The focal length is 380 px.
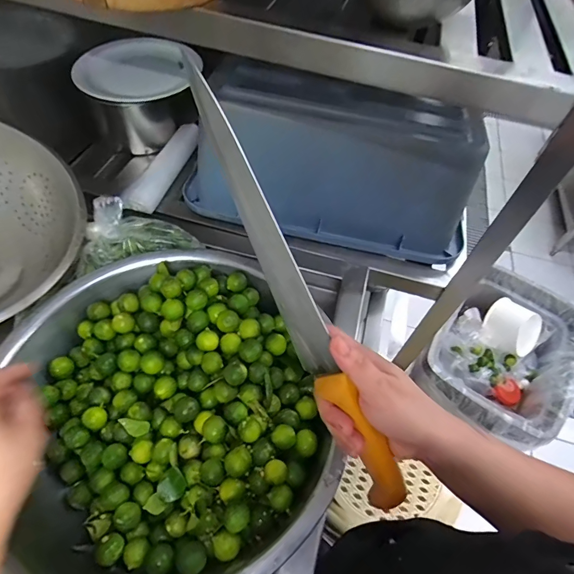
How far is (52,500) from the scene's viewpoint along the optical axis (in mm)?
385

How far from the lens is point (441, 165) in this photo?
1.833 ft

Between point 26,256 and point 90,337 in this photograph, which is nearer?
point 90,337

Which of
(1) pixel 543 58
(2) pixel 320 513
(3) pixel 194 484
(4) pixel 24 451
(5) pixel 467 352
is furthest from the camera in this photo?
(5) pixel 467 352

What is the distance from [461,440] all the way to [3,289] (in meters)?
0.588

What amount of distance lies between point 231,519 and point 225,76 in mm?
580

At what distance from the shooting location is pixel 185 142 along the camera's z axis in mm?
761

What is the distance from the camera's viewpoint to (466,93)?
0.441 m

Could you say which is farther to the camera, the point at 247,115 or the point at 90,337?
the point at 247,115

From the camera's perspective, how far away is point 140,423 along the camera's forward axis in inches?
16.08

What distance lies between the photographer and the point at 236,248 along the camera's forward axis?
2.137 ft

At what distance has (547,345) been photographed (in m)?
0.931

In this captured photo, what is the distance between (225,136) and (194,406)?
0.281 meters

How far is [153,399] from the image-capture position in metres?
0.446

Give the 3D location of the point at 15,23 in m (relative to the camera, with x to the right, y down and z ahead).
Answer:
(-0.504, -0.491, 0.722)

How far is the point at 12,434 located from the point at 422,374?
744 millimetres

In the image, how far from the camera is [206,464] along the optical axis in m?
0.373

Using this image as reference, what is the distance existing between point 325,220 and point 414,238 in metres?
0.151

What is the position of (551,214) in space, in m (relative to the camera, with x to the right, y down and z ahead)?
(1.169, -0.319, 1.676)

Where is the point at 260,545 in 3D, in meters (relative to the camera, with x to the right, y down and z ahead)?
(-0.024, 0.236, 0.350)

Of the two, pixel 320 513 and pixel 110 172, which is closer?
pixel 320 513

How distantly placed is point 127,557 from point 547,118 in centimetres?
61.6

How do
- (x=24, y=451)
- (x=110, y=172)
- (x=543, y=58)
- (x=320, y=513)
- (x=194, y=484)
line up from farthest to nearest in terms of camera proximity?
(x=110, y=172)
(x=543, y=58)
(x=194, y=484)
(x=320, y=513)
(x=24, y=451)
